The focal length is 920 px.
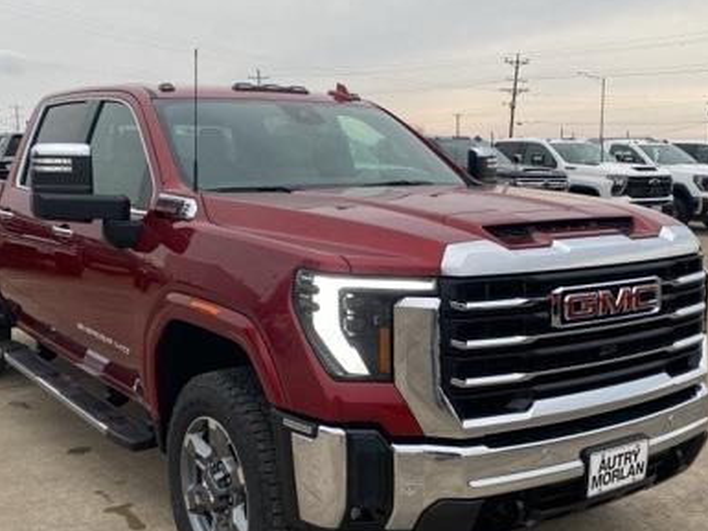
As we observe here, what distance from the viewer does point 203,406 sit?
3.18 metres

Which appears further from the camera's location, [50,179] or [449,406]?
[50,179]

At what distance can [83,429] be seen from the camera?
5.21m

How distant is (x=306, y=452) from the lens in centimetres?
273

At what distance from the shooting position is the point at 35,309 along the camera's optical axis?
493cm

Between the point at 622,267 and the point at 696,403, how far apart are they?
71cm

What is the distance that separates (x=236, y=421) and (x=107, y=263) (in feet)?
4.16

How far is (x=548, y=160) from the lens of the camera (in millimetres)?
18652

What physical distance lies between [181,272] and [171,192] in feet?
1.38

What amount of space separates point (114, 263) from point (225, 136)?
732mm

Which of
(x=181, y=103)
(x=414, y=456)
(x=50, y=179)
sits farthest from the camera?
(x=181, y=103)

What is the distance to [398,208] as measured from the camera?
3.21 meters

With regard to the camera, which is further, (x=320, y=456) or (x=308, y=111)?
(x=308, y=111)

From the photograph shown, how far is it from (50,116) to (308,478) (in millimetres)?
3241

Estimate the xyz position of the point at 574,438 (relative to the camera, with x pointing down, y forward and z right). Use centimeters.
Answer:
(54, 289, 69)

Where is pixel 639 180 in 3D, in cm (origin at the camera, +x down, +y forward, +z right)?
(-158, 1734, 534)

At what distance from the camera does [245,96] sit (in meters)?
4.41

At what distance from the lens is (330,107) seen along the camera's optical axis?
4.62 m

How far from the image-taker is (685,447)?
3369mm

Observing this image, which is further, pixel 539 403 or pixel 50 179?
pixel 50 179

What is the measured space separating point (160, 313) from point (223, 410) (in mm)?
597

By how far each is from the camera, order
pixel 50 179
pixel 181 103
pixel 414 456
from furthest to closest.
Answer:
pixel 181 103, pixel 50 179, pixel 414 456

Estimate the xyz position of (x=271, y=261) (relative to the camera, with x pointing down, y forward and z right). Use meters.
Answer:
(-0.01, 2.91, -0.26)
